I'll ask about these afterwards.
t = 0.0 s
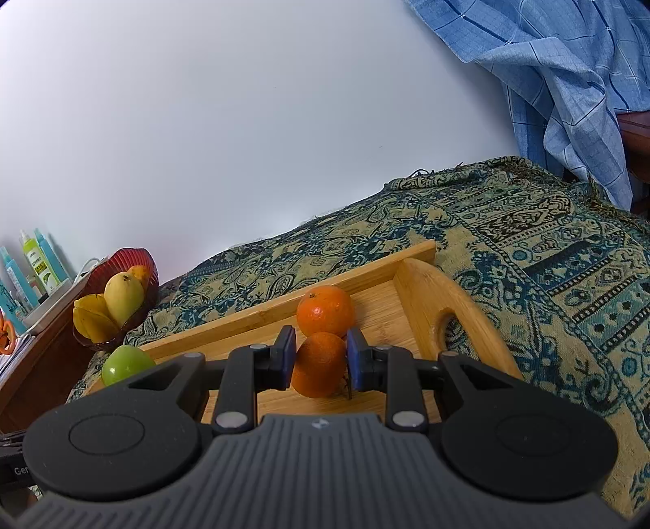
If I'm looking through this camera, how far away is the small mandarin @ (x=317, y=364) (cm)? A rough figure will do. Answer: 14
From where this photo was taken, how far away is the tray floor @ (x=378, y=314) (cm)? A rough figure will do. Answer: 22
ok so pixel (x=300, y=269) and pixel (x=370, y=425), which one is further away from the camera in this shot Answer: pixel (x=300, y=269)
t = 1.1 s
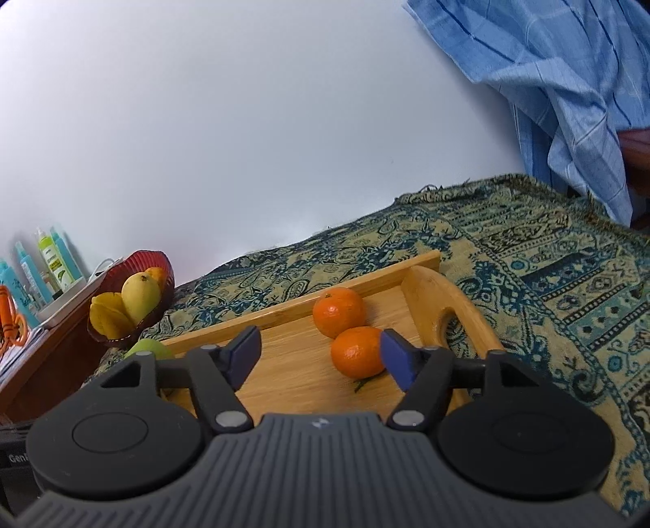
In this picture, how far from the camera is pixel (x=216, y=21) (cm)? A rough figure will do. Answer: 46
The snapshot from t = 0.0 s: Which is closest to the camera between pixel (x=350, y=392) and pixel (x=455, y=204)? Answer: pixel (x=350, y=392)
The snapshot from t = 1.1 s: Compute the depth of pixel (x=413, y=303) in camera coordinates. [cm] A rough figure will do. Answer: 23
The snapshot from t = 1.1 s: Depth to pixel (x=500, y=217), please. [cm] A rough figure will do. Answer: 33
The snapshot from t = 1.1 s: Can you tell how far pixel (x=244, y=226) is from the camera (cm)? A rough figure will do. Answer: 65
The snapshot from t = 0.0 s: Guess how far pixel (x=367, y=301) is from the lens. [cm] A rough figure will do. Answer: 23
